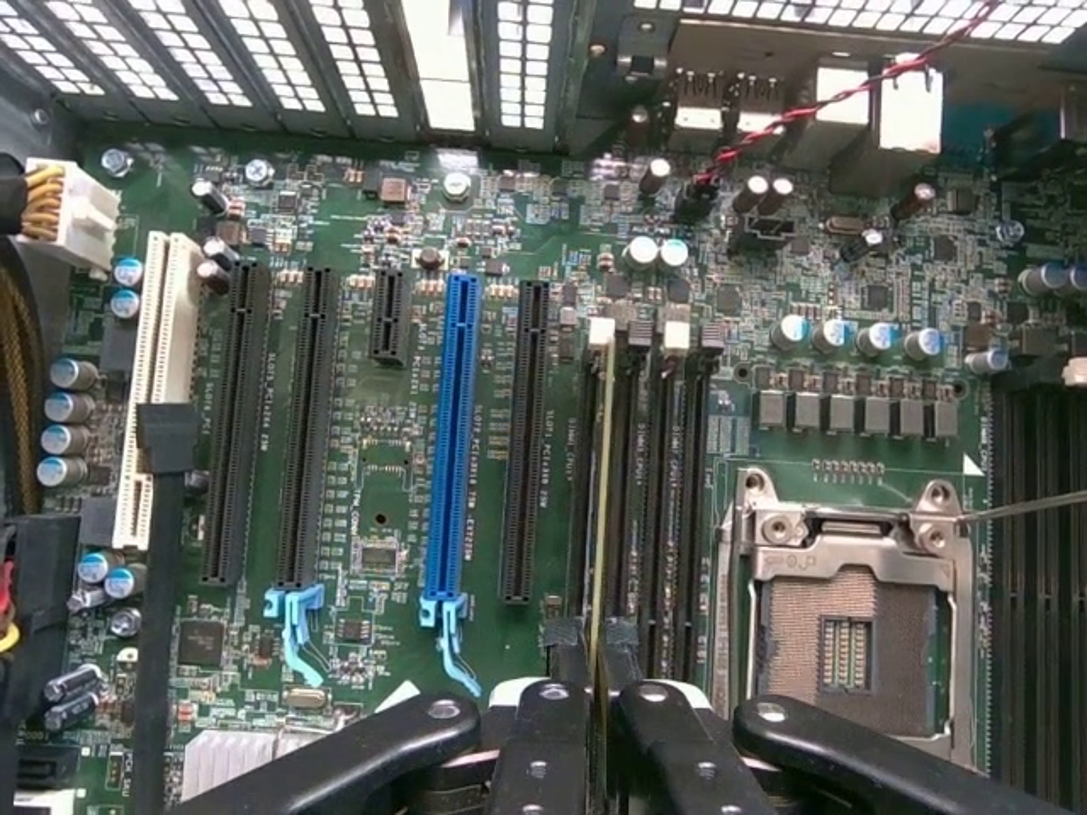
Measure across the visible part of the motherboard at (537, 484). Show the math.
Real span ≈ 27.2 cm
Edge pixels: (39, 472), (987, 496)
Span in pixels = √((987 − 39)² + (496 − 472)²) = 948 px
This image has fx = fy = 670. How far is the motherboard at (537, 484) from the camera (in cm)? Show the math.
Depth = focal length × real span / span in pixels = 670 × 27.2 / 948 = 19.2 cm
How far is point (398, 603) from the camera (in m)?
0.190
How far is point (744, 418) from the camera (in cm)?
19.8
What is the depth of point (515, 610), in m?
0.191
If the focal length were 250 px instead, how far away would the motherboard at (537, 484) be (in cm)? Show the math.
Depth = focal length × real span / span in pixels = 250 × 27.2 / 948 = 7.2 cm
